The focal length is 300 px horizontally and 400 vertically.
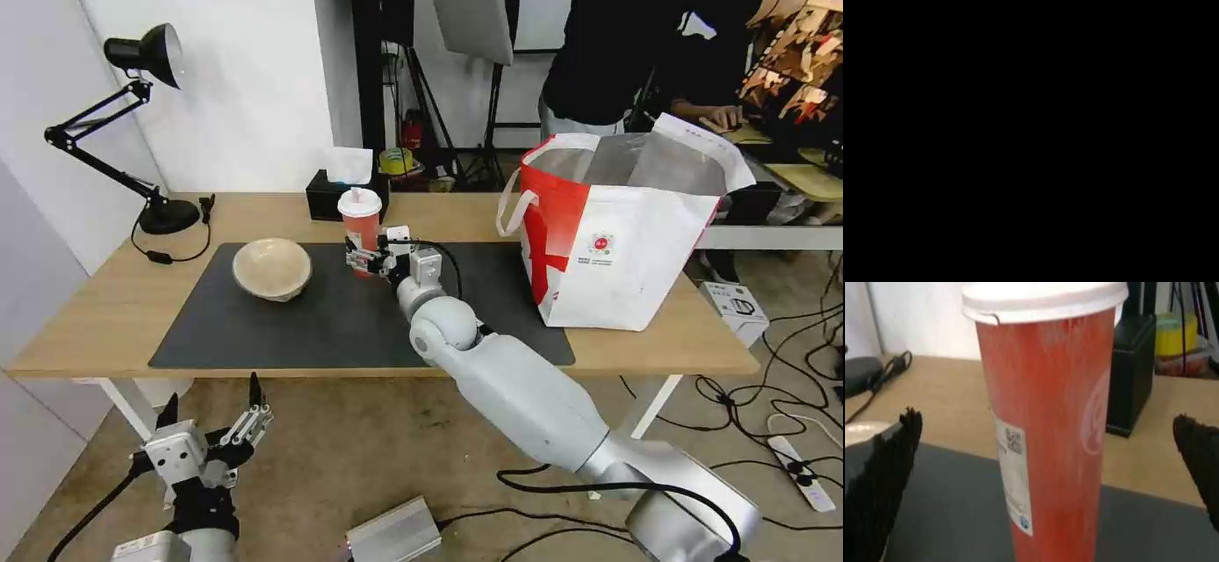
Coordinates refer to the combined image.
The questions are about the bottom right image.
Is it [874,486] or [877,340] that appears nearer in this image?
[874,486]

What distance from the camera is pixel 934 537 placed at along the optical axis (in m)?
0.29

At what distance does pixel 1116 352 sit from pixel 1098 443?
22.1 centimetres

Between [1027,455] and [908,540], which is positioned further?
[908,540]

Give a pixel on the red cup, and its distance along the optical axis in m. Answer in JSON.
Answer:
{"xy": [1044, 435], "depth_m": 0.158}

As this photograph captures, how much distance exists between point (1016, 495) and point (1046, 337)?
0.08m

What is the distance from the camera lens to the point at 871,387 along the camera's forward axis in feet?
1.98

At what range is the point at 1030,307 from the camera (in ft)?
0.43

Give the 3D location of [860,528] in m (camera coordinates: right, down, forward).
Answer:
(-0.045, 0.021, 0.078)

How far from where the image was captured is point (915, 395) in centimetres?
56.2

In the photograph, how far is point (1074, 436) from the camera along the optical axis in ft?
0.53

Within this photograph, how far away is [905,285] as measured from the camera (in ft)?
2.34

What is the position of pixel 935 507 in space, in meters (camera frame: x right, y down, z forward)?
(-0.105, 0.070, 0.325)

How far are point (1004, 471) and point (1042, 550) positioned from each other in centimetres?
4.5

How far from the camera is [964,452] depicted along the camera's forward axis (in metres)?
0.41

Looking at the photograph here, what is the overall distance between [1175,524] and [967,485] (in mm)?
216

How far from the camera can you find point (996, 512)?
1.016 ft

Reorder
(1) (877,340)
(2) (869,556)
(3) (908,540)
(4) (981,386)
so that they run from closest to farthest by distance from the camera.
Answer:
1. (2) (869,556)
2. (3) (908,540)
3. (4) (981,386)
4. (1) (877,340)
